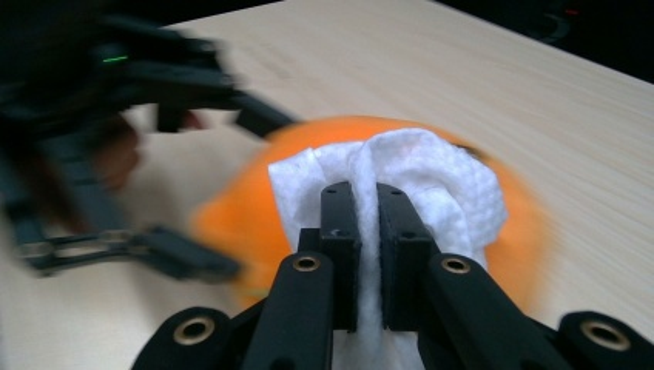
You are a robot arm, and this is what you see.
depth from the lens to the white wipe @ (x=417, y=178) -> roughly 4.5 in
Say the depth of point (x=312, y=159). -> roughly 4.6 in
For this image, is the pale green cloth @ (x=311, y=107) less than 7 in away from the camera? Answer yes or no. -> I don't see the pale green cloth anywhere in the frame.
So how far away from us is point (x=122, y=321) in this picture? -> roughly 6.9 in
